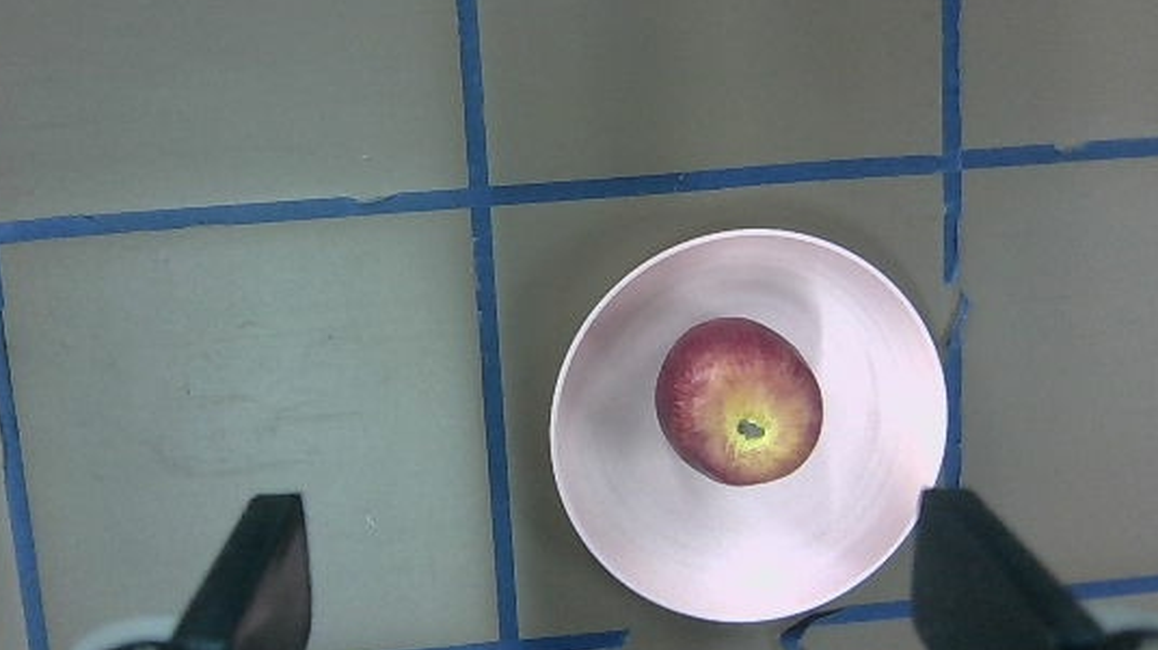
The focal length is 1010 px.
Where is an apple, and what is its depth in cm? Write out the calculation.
Location: (737, 396)
Edge pixels: (668, 355), (810, 450)
Apparent size = √((810 − 668)² + (450 − 355)²) = 171 px
True size ≈ 7.5 cm
Depth = focal length × true size / apparent size = 1010 × 7.5 / 171 = 44.3 cm
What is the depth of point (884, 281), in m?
0.483
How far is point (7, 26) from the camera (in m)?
0.467
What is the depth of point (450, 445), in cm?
50.9
